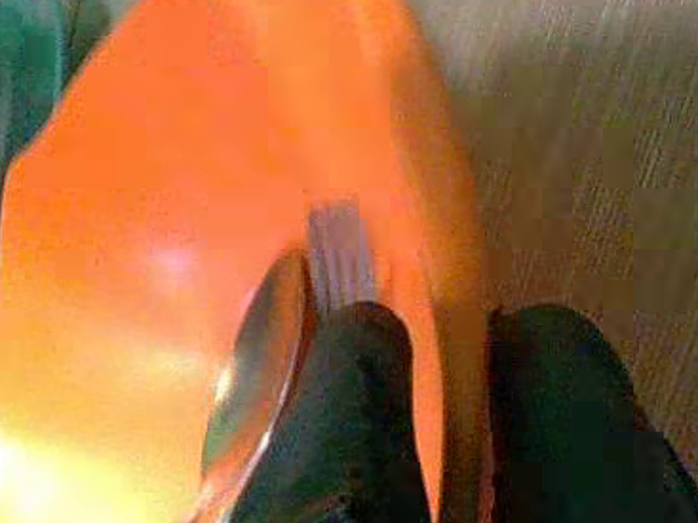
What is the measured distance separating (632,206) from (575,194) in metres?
0.012

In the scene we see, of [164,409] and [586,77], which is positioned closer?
[586,77]

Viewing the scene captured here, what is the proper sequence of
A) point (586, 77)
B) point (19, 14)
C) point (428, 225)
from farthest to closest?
point (19, 14) → point (586, 77) → point (428, 225)

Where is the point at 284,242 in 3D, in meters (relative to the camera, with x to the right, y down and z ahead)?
(-0.015, -0.004, 0.178)

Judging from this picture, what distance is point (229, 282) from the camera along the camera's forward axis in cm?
19.6

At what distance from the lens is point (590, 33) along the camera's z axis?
129 millimetres

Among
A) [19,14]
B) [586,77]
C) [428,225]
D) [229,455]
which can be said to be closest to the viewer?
[428,225]

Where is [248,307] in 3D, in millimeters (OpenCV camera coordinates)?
(-24, 11, 188)

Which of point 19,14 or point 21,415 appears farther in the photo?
point 19,14

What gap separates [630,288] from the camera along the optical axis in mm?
110

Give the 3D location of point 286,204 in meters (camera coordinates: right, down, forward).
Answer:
(-0.014, -0.013, 0.174)

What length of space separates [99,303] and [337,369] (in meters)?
0.165

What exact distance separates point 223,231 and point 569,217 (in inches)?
3.81

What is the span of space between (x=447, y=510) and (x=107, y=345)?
169 millimetres

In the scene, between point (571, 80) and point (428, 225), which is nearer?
point (428, 225)

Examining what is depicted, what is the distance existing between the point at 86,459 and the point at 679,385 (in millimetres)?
176

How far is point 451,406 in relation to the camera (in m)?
0.077

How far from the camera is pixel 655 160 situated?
0.367ft

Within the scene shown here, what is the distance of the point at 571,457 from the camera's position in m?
0.066

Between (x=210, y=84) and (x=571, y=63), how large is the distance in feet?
0.270

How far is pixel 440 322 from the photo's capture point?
0.265 feet

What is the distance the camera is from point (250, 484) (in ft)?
0.228

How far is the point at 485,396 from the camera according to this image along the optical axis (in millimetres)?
78
